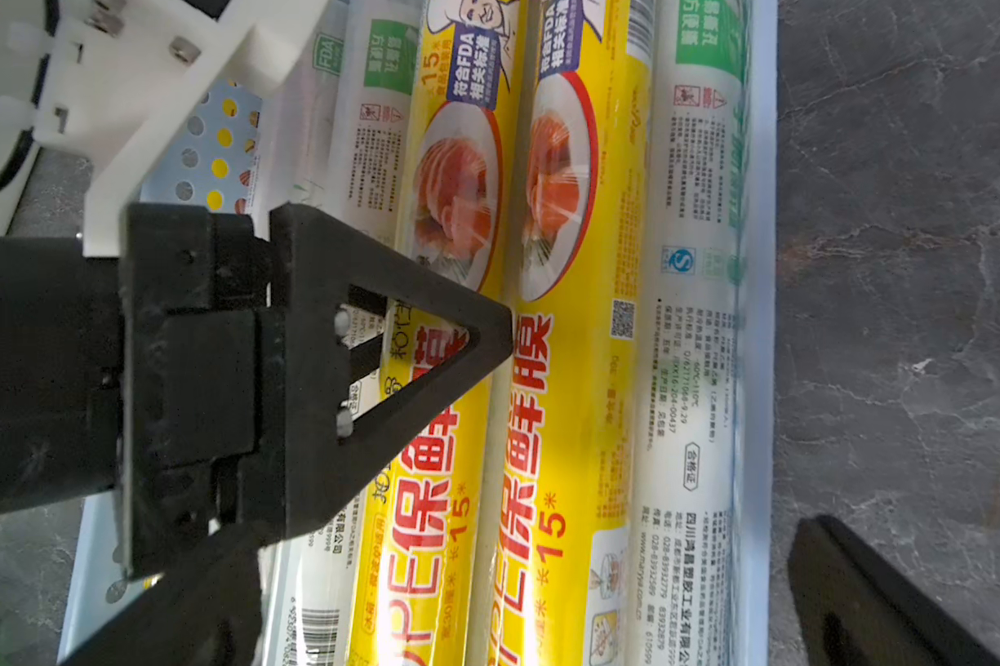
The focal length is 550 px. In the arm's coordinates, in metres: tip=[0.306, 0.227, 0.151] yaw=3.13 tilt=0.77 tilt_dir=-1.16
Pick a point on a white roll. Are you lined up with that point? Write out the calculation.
White roll: at (683, 409)
Spot straight below the gripper: (613, 498)
Offset right in the image: about 0.019 m
Offset up in the image: about 0.022 m
Image right, in the arm's axes = (cos(yaw), sin(yaw)) = (cos(3.13), sin(3.13)) = (-1.000, 0.012)
Image up, in the arm's axes = (-sin(yaw), cos(yaw)) = (-0.012, -1.000)
Move = offset right * image right + offset up * image up = 0.019 * (-1.000, 0.012) + 0.022 * (-0.012, -1.000) = (-0.019, -0.022) m
Goal = tip + move = (0.306, 0.227) + (-0.019, -0.022) = (0.287, 0.205) m
Distance to move = sqrt((-0.019)^2 + (-0.022)^2) = 0.029 m
Lined up (within 0.02 m)? 0.029 >= 0.02, so no
